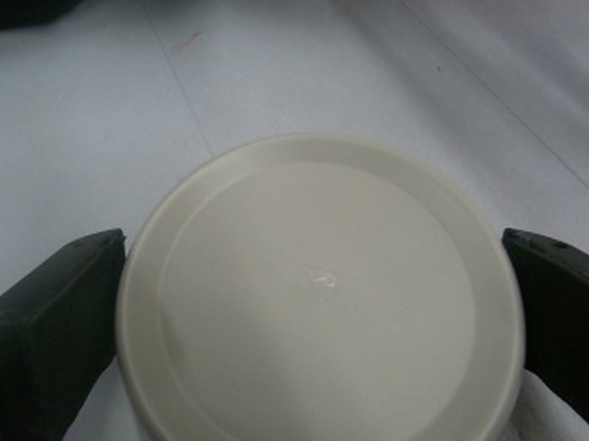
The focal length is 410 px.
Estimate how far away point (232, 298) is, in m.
0.084
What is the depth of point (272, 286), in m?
0.085
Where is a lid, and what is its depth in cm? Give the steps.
Location: (320, 322)
Endpoints: (120, 292), (517, 292)
Span in the image = 517 - 120 = 397 px
True span ≈ 7.1 cm
Depth = focal length · true span / span in the image = 410 · 7.1 / 397 = 7.3 cm
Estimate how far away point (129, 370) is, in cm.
6.8
